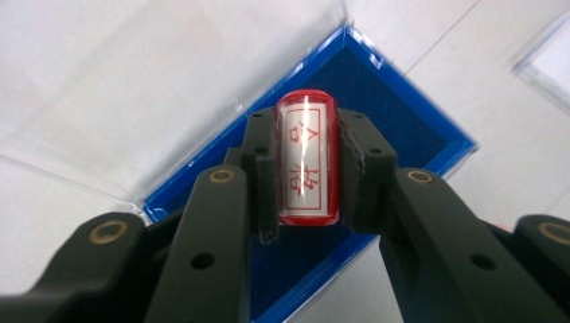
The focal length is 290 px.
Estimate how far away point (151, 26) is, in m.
0.168
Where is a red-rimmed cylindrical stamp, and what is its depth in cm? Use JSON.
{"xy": [305, 111], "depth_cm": 10.4}
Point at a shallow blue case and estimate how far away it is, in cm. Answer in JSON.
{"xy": [344, 70], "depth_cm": 13.9}
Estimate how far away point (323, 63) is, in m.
0.140
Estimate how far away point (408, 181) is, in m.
0.079
